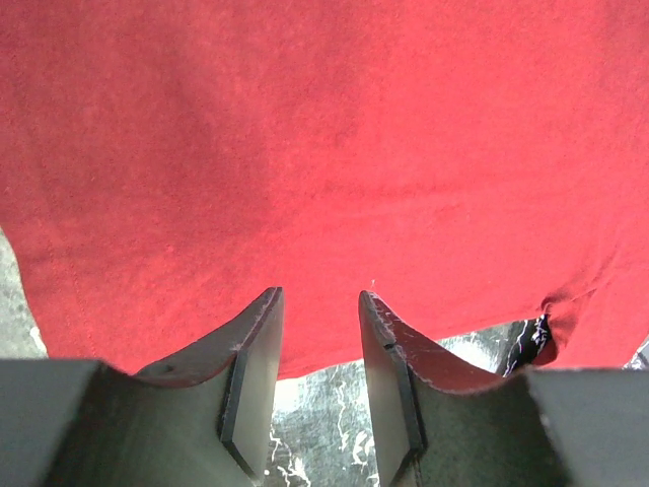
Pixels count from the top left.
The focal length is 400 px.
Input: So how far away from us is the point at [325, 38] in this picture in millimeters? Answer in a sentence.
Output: The distance from the camera to the point at [325, 38] is 191 mm.
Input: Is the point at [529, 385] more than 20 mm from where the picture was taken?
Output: yes
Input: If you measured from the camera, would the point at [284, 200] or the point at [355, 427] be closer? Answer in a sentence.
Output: Weighing the point at [284, 200] against the point at [355, 427] for camera distance, the nearer is the point at [284, 200].
